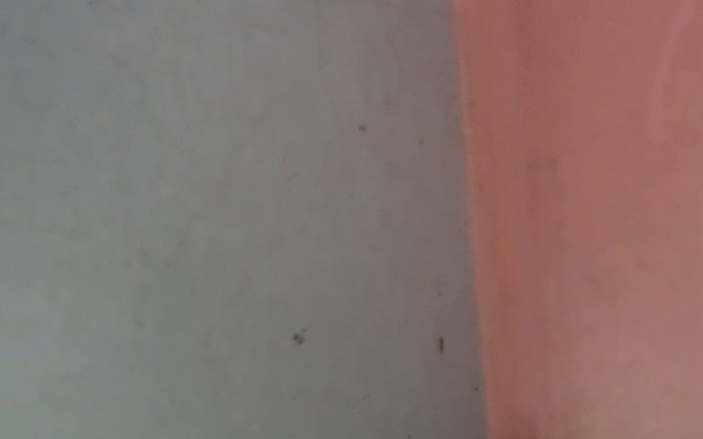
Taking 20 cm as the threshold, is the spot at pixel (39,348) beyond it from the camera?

no

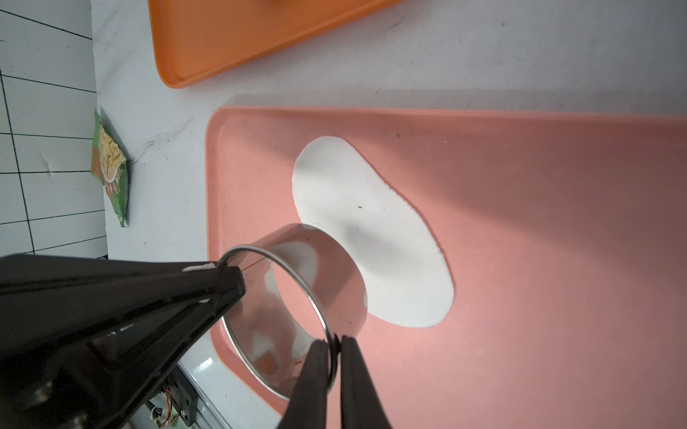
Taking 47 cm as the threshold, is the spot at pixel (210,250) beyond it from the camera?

no

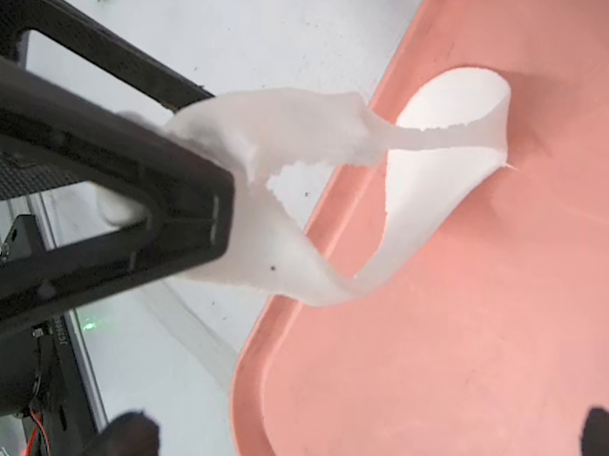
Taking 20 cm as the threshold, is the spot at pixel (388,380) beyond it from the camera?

yes

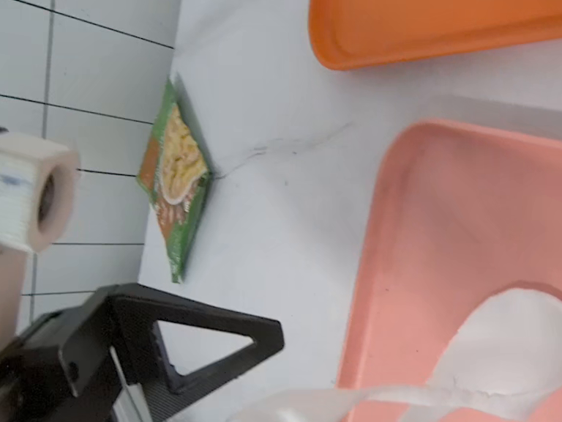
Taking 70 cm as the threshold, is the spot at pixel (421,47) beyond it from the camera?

no

